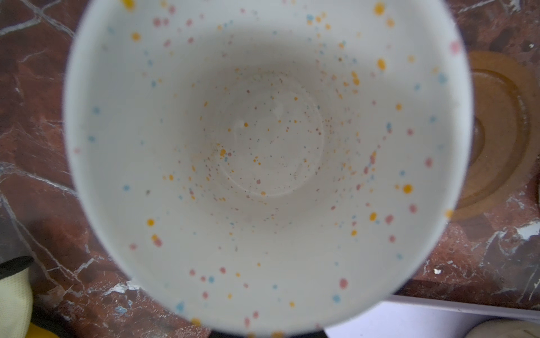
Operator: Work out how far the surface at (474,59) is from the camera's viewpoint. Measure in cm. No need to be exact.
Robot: About 12cm
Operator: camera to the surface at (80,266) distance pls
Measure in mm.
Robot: About 171mm
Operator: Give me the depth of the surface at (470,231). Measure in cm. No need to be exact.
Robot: About 16cm
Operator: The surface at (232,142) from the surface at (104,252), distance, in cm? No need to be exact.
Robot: About 15cm
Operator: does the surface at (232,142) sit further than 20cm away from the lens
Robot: No
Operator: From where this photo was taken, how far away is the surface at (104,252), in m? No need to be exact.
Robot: About 0.17m
